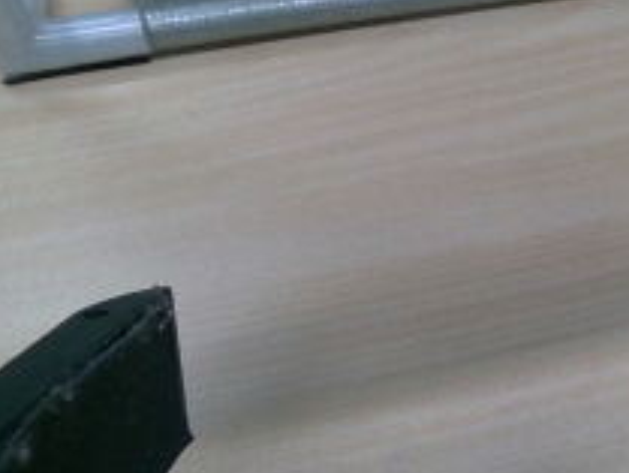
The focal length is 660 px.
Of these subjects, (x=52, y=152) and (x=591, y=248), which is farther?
(x=52, y=152)

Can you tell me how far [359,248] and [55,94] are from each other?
0.289 feet

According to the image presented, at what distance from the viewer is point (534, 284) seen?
143 millimetres

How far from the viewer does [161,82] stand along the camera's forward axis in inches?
7.09

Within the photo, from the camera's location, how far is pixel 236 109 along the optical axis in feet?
0.571

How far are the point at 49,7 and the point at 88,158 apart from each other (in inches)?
2.07

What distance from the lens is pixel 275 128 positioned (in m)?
0.170

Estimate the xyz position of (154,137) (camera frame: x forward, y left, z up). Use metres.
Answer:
(0.171, 0.038, 0.024)

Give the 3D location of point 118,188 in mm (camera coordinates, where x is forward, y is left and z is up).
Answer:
(164, 44, 11)

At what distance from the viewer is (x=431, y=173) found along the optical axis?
0.160 m

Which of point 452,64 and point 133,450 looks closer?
point 133,450

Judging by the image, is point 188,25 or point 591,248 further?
point 188,25

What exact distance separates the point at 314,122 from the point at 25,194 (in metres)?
0.069

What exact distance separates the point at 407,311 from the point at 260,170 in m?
0.051

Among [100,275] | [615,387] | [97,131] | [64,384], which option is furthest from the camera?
[97,131]

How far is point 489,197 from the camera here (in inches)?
6.12

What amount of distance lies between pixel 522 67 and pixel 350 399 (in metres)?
0.103

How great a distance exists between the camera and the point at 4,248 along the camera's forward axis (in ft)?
0.520

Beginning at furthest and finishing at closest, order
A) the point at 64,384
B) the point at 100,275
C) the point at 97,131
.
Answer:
the point at 97,131, the point at 100,275, the point at 64,384

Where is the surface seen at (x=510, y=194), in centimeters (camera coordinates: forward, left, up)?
(15.5, -4.8, 1.0)

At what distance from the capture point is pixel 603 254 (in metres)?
0.145

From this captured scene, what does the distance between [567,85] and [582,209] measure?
40 millimetres

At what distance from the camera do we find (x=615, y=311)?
0.137 metres
